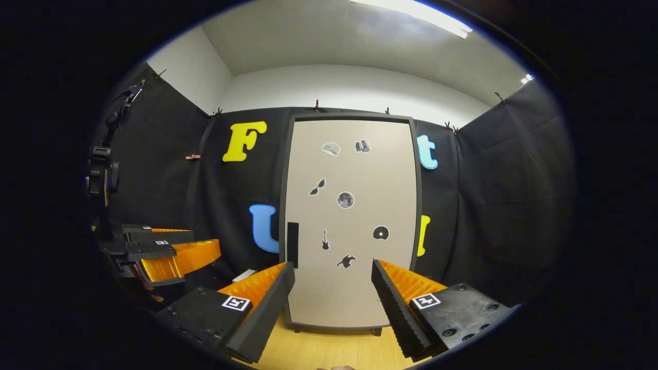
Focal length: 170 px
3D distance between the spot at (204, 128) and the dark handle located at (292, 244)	125.2 cm
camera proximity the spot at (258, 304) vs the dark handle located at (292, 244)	The spot at (258, 304)
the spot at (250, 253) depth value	82.3 cm
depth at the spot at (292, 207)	43.3 cm
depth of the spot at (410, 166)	41.6 cm
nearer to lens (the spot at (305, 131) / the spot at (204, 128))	The spot at (305, 131)
